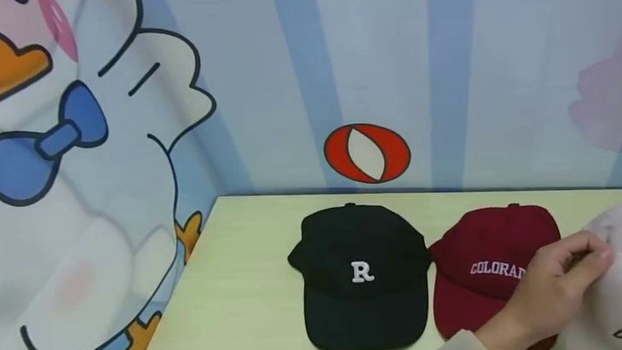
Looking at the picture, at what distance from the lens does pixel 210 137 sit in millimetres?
747

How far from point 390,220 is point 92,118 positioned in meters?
0.380

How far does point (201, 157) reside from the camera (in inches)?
30.11

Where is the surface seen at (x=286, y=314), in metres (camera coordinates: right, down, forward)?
(-0.033, 0.213, 0.611)

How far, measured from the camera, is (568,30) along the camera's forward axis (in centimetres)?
50.6

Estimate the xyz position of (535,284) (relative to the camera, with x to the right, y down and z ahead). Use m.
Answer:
(0.204, 0.111, 0.370)

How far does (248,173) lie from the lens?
79.1 centimetres

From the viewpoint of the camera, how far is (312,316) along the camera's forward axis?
592 mm

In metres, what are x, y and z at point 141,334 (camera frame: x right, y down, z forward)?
(-0.219, 0.232, 0.611)

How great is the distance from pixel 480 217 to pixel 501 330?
240mm

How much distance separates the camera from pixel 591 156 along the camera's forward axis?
24.87 inches

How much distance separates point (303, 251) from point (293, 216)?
5.45 inches

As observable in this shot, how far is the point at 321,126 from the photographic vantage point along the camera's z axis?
0.692 meters

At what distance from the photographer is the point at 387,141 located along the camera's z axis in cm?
69.3

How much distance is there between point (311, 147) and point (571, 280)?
46.5 centimetres

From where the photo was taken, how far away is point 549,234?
525 millimetres
